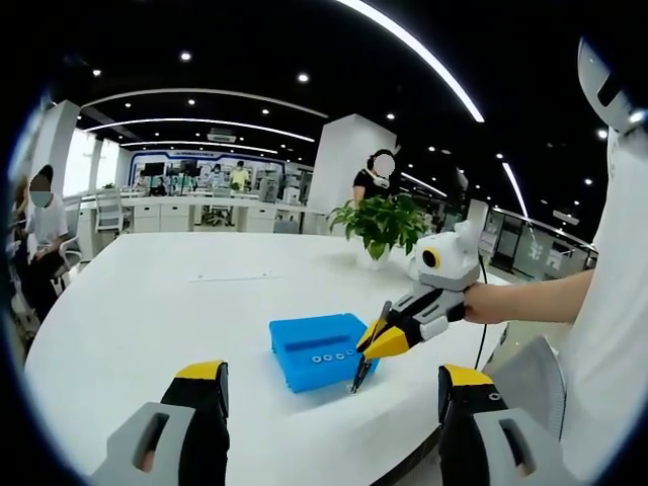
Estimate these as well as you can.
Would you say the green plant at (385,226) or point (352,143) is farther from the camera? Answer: point (352,143)
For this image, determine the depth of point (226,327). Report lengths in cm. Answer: roughly 36.0 cm
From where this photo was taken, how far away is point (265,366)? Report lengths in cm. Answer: roughly 29.9 cm
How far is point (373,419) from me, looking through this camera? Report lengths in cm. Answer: roughly 23.5 cm
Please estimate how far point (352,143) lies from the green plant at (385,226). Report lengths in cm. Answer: roughly 263.9 cm
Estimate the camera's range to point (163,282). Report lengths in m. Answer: roughly 0.428 m
